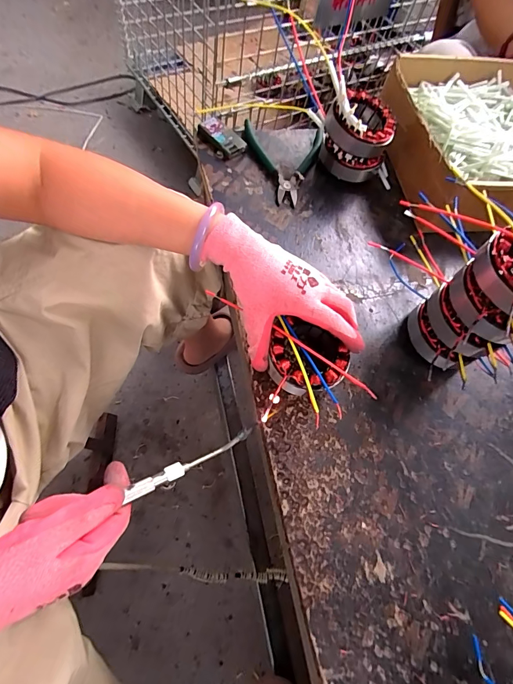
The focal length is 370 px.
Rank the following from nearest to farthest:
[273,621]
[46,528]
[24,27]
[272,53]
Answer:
1. [46,528]
2. [273,621]
3. [272,53]
4. [24,27]

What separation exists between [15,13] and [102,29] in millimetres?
378

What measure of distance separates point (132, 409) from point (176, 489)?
0.22 m

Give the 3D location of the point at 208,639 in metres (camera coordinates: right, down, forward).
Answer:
(-0.097, 0.592, 0.736)

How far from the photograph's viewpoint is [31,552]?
9.23 inches

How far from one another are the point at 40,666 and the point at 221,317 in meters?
0.58

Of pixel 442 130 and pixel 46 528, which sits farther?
pixel 442 130

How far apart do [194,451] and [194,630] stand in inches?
13.69

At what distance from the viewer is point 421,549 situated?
35.0cm

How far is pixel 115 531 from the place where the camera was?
27.9 cm

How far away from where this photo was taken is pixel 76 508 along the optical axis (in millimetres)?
259

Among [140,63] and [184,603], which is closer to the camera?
[184,603]

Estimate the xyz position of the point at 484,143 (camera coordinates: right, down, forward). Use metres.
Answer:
(0.296, -0.257, 0.478)

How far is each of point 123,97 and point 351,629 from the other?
165.9 centimetres

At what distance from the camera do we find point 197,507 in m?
0.83

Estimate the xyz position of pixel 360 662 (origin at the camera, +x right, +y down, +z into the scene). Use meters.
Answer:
(0.087, 0.266, 0.307)

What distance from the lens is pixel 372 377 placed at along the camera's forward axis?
417 millimetres

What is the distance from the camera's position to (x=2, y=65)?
1.33 metres

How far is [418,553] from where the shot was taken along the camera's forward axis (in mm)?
348

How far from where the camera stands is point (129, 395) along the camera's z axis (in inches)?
36.10

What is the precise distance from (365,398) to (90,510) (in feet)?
0.92

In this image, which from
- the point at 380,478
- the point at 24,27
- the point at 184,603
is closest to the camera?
the point at 380,478

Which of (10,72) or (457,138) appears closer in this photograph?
(457,138)
